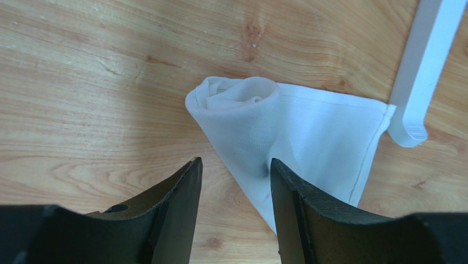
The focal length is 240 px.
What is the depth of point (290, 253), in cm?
9.2
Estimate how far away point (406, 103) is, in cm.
21.0
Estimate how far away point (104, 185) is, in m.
0.159
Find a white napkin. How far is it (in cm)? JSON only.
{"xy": [265, 119], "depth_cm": 14.1}
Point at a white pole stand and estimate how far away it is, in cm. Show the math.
Pixel: (439, 13)
Edge pixels: (400, 63), (440, 74)
Apparent span = √((440 − 400)² + (74 − 63)²) = 41 px
Actual span ≈ 3.5 cm
Depth = focal length × actual span ÷ apparent span = 240 × 3.5 ÷ 41 = 20.5 cm
